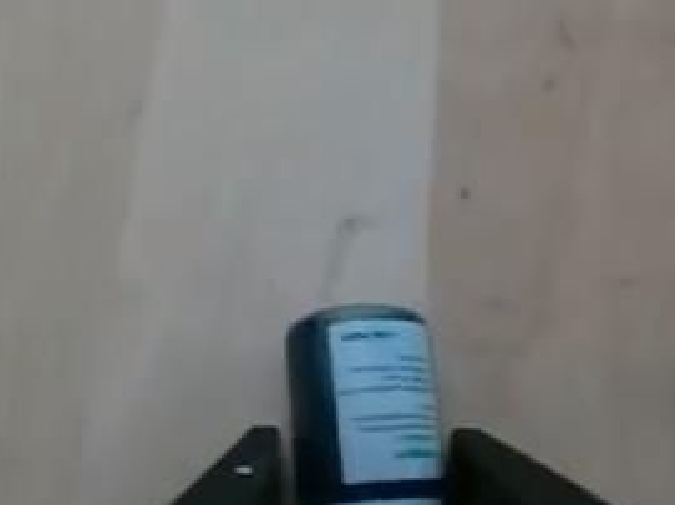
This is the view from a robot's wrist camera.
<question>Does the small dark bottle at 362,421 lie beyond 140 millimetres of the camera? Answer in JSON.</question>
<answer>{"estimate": false}</answer>
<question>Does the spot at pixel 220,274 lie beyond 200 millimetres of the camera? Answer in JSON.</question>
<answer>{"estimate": false}</answer>
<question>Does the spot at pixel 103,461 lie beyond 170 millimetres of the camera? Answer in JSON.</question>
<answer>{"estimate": false}</answer>
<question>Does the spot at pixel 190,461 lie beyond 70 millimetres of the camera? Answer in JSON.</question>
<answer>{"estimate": true}</answer>
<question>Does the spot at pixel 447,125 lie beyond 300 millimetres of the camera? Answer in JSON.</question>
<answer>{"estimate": false}</answer>
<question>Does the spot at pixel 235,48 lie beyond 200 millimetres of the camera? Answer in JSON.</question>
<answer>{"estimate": false}</answer>
